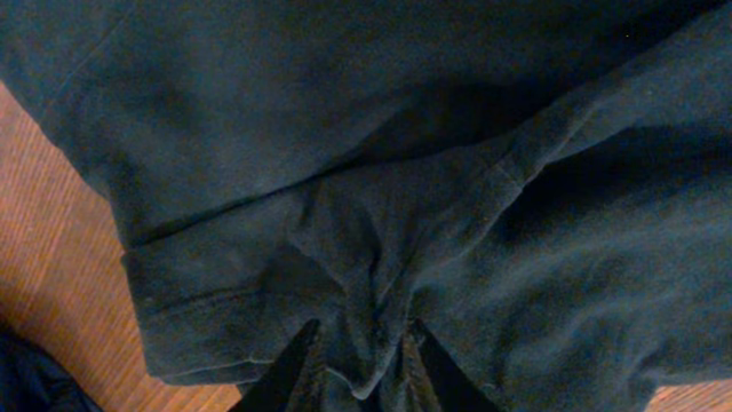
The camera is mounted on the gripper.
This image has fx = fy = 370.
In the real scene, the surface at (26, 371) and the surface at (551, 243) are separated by 24.6 cm, point to point.
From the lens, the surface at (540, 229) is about 10.5 cm away.
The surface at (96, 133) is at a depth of 13.3 cm.
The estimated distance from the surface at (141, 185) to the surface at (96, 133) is 2.5 cm.
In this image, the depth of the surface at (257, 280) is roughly 13.3 cm.
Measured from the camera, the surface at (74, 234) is 16.7 cm away.
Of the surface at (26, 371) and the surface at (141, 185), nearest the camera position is the surface at (141, 185).
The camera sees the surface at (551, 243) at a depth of 10.5 cm.
